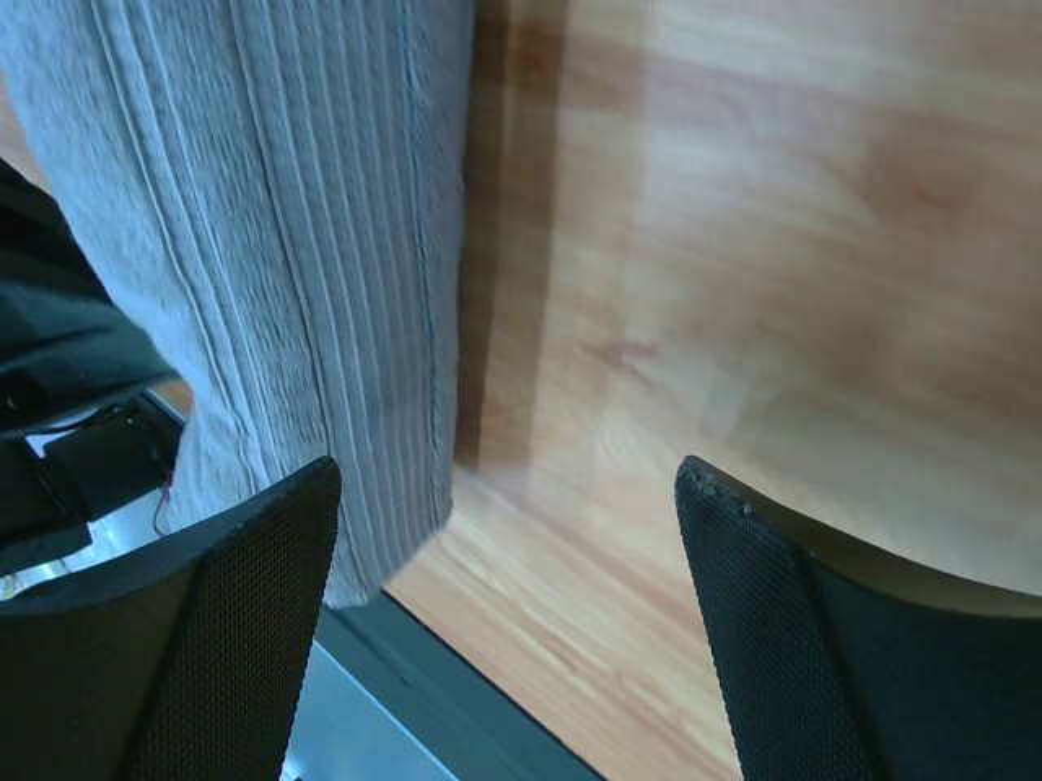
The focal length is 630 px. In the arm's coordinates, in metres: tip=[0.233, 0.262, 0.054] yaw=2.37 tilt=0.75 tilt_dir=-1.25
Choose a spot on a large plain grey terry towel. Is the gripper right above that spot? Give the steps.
Large plain grey terry towel: at (251, 158)
Where the gripper would land: (601, 403)
Offset right in the image ≈ -0.052 m
Offset up in the image ≈ 0.068 m
Image right, in the arm's axes = (cos(yaw), sin(yaw)) = (cos(2.37), sin(2.37)) = (-0.717, 0.697)
Image up, in the arm's axes = (-sin(yaw), cos(yaw)) = (-0.697, -0.717)
Move = offset right × image right + offset up × image up = -0.052 × (-0.717, 0.697) + 0.068 × (-0.697, -0.717) = (-0.010, -0.085) m
Target = tip + move = (0.233, 0.262) + (-0.010, -0.085) = (0.223, 0.177) m
Distance to move = √((-0.010)² + (-0.085)²) = 0.086 m
Lined up (within 0.02 m)? 0.086 ≥ 0.02, so no
